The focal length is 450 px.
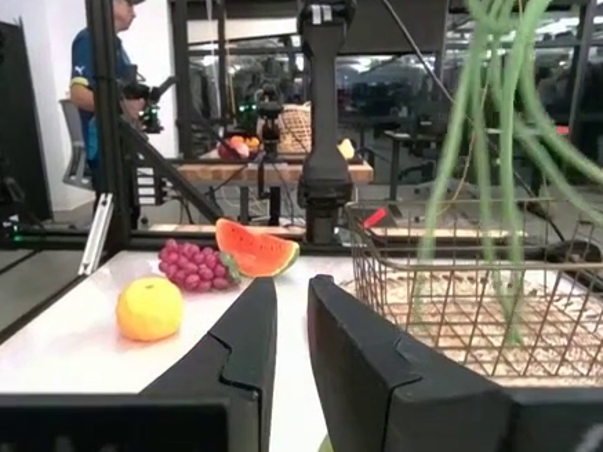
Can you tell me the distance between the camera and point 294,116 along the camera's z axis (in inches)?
86.93

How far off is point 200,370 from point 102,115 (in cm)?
74.6

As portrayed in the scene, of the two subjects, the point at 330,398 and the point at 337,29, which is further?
the point at 337,29

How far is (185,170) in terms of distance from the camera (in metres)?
1.859

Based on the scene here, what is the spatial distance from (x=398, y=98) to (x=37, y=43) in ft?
11.223

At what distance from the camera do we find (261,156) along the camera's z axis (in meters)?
1.897

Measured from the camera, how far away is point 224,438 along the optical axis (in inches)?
1.37

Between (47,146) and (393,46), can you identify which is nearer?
(47,146)

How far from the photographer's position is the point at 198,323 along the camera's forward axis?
1.719 feet

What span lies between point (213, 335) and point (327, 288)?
31 millimetres

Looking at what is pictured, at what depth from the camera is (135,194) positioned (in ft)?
2.622

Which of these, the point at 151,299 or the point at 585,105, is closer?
the point at 151,299

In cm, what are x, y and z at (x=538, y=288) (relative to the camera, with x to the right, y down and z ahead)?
(32.4, 8.6, 64.8)

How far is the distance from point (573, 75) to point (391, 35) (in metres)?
1.717

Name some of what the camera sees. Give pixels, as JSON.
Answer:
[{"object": "person", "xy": [123, 62]}]

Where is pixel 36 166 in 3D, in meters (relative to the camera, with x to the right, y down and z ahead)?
(-2.261, -0.513, 3.614)

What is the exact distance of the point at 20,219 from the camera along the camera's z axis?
31.69 inches

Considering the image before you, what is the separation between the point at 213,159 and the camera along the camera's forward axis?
1.997 meters
